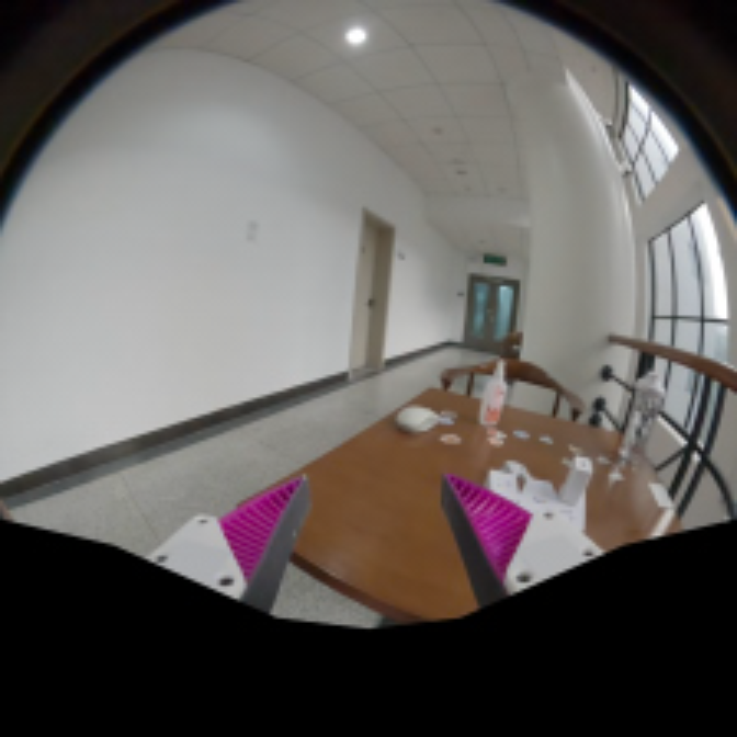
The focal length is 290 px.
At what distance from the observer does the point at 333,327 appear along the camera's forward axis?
3063 millimetres

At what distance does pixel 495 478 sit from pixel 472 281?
7504 mm

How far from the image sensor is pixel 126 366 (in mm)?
1235

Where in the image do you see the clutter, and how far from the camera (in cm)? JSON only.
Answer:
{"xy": [495, 412], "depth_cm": 60.3}

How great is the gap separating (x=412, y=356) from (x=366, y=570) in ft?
16.26

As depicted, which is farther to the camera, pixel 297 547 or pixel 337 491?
pixel 337 491

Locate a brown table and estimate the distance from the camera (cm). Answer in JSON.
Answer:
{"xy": [380, 511], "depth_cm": 32.6}

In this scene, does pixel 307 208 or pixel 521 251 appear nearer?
pixel 307 208

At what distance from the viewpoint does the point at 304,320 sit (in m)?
2.63

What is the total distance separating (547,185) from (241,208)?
87.63 inches

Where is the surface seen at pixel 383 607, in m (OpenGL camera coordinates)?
(0.013, -0.218, -0.192)

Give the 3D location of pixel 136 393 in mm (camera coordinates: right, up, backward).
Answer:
(-1418, -156, -1312)

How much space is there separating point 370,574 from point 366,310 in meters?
3.83

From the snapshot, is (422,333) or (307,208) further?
(422,333)

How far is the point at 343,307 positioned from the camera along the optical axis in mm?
3167

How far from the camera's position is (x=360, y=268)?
11.808ft

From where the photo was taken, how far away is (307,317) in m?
2.66

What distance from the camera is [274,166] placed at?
1.89 metres

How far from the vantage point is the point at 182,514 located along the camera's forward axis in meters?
0.95
